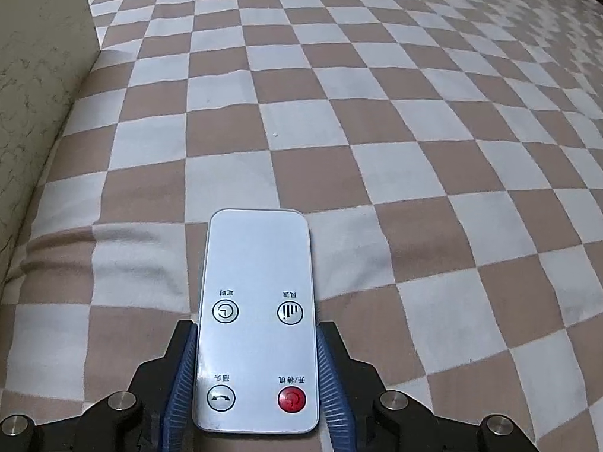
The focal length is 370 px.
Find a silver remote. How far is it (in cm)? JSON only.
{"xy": [255, 378], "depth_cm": 10.8}
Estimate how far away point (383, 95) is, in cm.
19.7
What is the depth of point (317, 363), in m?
0.111
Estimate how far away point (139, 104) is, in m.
0.197
